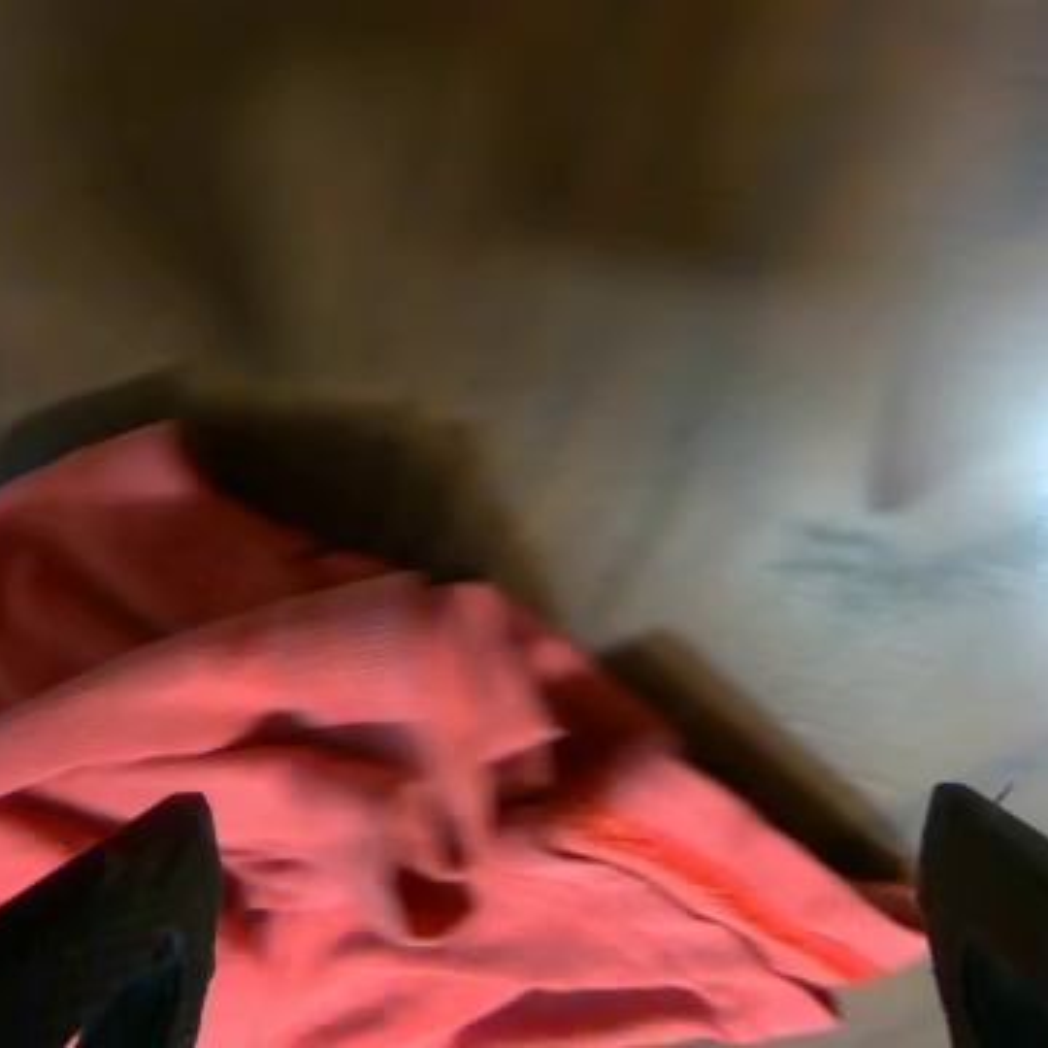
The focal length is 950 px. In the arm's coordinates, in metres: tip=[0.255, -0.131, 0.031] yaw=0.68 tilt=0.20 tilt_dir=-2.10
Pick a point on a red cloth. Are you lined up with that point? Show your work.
Red cloth: pixel (507, 886)
Going straight down, the gripper lands at: (622, 615)
Offset right in the picture ≈ -0.014 m
Offset up in the picture ≈ -0.040 m
Picture right, in the arm's axes = (cos(yaw), sin(yaw)) = (cos(0.68), sin(0.68)) = (0.778, 0.629)
Picture up, in the arm's axes = (-sin(yaw), cos(yaw)) = (-0.629, 0.778)
Move = offset right × picture right + offset up × picture up = -0.014 × (0.778, 0.629) + (-0.040) × (-0.629, 0.778) = (0.014, -0.040) m
Target = tip + move = (0.255, -0.131) + (0.014, -0.040) = (0.269, -0.171) m
Distance to move = √(0.014² + (-0.040)²) = 0.042 m
Lined up (within 0.02 m)? 0.042 ≥ 0.02, so no
